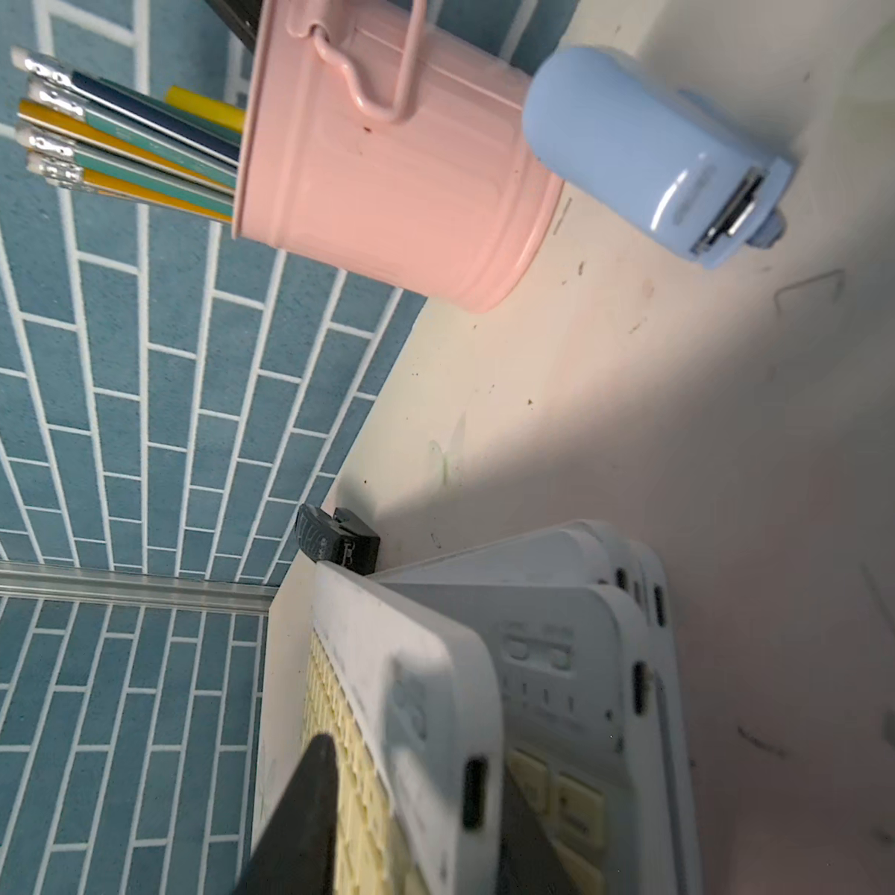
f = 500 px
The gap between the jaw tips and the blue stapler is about 13 centimeters.
